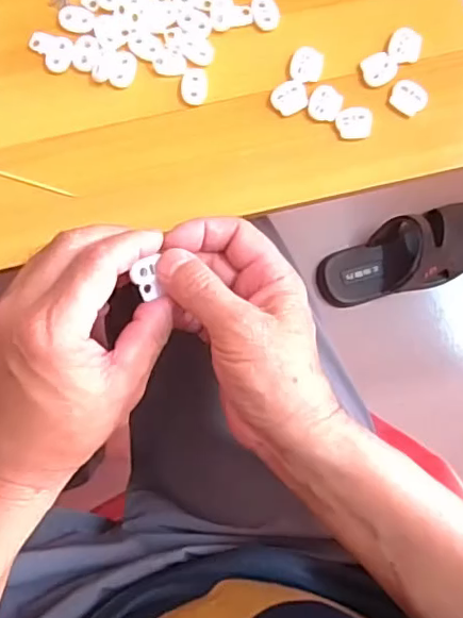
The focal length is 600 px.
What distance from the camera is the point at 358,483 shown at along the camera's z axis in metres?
0.302

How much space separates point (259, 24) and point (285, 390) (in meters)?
0.236

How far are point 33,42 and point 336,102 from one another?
195mm

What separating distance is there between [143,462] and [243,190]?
0.257 metres

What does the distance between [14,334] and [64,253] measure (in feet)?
0.154

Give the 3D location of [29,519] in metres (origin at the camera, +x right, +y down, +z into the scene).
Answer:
(-0.099, 0.103, 0.299)

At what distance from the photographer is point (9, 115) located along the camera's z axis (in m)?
0.371

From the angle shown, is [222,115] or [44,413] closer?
[44,413]

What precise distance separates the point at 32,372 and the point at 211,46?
233 mm

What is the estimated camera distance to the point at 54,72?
373 mm

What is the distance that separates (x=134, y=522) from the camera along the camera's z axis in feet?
1.532

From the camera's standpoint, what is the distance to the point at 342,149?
375 mm

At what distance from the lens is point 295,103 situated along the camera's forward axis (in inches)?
14.65

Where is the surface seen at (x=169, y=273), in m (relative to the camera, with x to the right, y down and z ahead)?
(-0.032, -0.019, 0.315)

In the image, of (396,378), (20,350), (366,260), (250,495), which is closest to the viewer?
(20,350)

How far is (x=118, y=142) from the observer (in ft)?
1.229

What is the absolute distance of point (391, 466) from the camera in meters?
0.306

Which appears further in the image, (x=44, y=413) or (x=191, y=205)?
(x=191, y=205)

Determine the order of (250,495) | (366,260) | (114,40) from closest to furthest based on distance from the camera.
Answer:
1. (114,40)
2. (250,495)
3. (366,260)

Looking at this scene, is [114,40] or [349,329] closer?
[114,40]

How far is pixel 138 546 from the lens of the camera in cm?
43.8

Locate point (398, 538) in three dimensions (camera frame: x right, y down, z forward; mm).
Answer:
(84, 116, 307)

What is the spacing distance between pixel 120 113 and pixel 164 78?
3.5 cm
